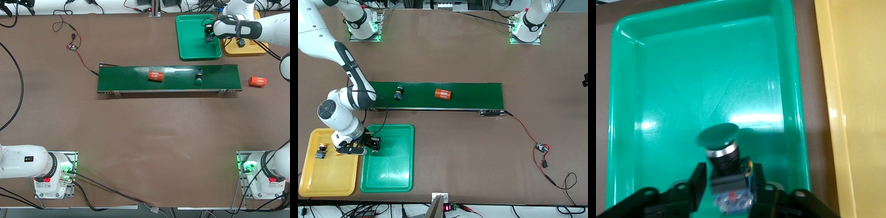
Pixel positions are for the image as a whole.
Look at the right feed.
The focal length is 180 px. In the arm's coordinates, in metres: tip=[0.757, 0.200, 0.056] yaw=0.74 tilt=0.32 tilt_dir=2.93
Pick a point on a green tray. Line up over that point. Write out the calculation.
Green tray: at (664, 81)
Where the gripper would land: (730, 173)
Offset right in the image: about -0.111 m
Offset up in the image: about 0.112 m
Image right, in the arm's axes = (cos(yaw), sin(yaw)) = (cos(0.74), sin(0.74)) = (0.738, 0.674)
Image up, in the arm's axes = (-sin(yaw), cos(yaw)) = (-0.674, 0.738)
Move = offset right * image right + offset up * image up = -0.111 * (0.738, 0.674) + 0.112 * (-0.674, 0.738) = (-0.157, 0.008) m
Goal = tip + move = (0.757, 0.200) + (-0.157, 0.008) = (0.600, 0.208) m
Distance to move = sqrt((-0.157)^2 + 0.008^2) = 0.157 m
Already lined up (within 0.02 m)? 0.157 >= 0.02, so no
